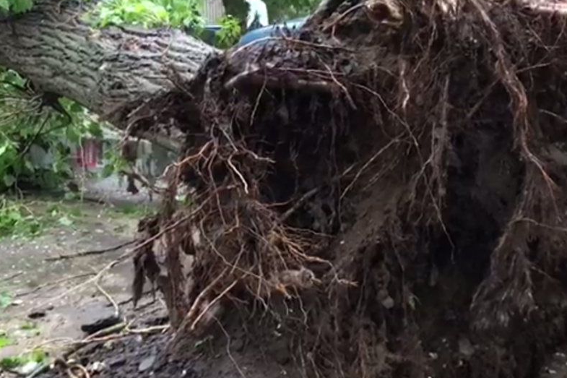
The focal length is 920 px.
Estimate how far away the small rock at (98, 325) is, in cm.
406.6
